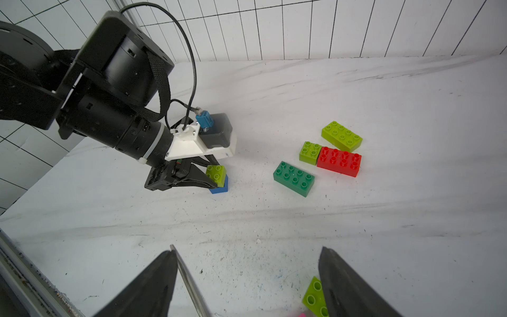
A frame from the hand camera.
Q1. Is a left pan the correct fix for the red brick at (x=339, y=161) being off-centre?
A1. no

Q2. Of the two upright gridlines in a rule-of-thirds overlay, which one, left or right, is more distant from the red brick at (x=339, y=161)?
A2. left

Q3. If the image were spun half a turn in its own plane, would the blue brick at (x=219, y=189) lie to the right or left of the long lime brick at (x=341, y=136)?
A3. right

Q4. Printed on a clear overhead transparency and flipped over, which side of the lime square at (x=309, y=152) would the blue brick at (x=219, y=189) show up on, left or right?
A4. right

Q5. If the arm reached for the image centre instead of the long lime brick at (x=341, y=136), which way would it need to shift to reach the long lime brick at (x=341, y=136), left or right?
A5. right

